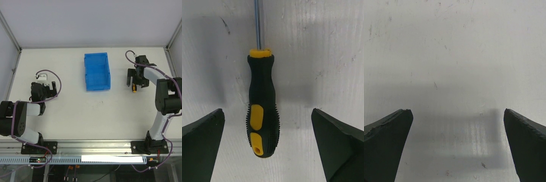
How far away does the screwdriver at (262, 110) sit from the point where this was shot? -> 132 mm.
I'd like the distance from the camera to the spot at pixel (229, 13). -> 120 mm.
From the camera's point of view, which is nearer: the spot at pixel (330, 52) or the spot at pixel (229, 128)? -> The spot at pixel (330, 52).
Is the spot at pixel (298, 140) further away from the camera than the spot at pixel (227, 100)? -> Yes.
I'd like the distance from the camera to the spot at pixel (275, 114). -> 139 mm.
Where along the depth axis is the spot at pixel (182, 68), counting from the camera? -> 139 mm.
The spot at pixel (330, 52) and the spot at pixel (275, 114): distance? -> 69 mm.
